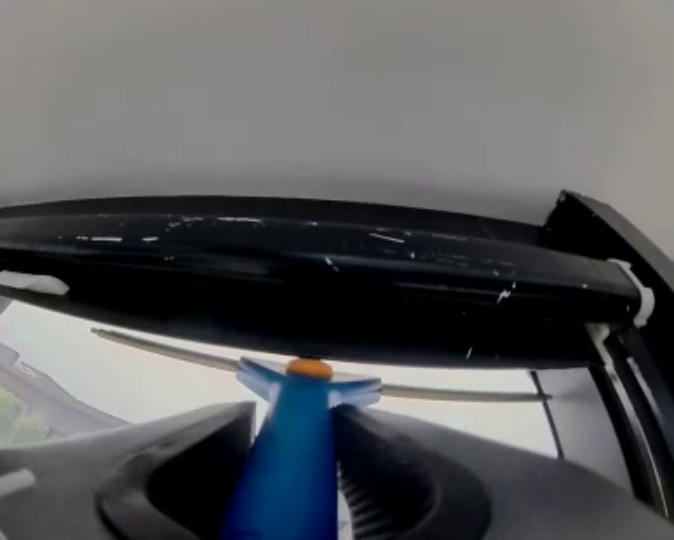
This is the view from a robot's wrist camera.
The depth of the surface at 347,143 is 21 centimetres.
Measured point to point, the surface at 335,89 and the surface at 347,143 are 4 centimetres apart.
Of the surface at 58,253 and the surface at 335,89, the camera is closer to the surface at 58,253.
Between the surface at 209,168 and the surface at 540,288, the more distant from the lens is the surface at 209,168.
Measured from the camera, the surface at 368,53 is 16 centimetres away.
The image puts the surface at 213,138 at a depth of 20 centimetres.
